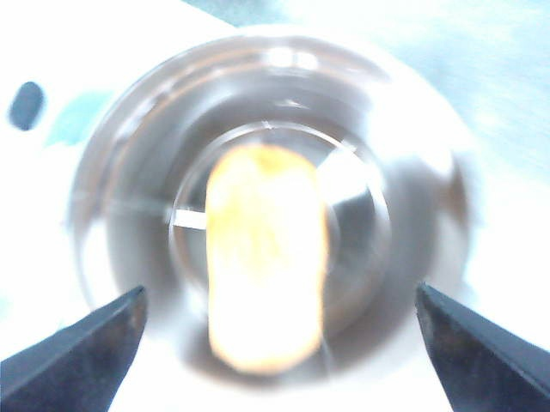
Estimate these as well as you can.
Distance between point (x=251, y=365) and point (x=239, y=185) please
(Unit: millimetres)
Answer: 81mm.
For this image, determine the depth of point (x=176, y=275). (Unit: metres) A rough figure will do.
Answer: 0.23m.
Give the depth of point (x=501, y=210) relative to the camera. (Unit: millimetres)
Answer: 286mm.
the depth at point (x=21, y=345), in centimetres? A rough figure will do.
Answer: 23cm.
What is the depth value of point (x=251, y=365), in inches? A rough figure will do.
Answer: 7in.
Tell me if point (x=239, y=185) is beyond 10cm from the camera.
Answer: Yes.
